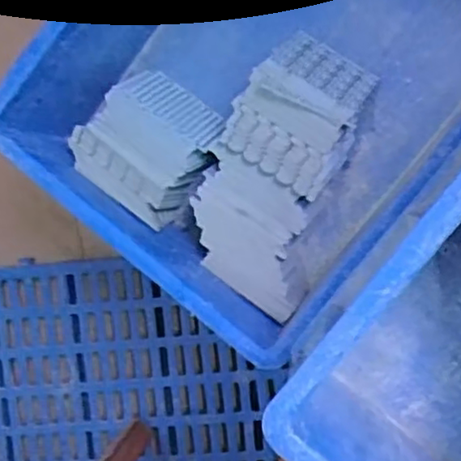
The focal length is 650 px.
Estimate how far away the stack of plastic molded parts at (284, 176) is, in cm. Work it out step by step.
Edge pixels: (317, 40), (234, 289)
Physical span ≈ 27.6 cm
Apparent span = √((317 − 234)² + (289 − 40)²) = 262 px
Distance from the camera = focal length × physical span / apparent span = 650 × 27.6 / 262 = 68.5 cm
